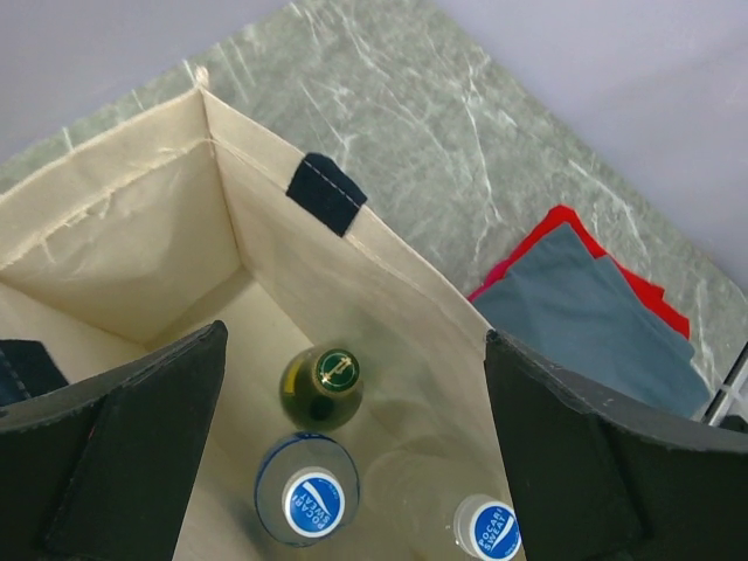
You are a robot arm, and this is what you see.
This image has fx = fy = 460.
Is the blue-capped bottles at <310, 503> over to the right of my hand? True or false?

false

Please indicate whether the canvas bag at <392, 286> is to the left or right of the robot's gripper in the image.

right

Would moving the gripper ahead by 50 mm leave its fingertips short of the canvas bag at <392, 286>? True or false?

true

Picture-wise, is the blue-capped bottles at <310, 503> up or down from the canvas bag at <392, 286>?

down

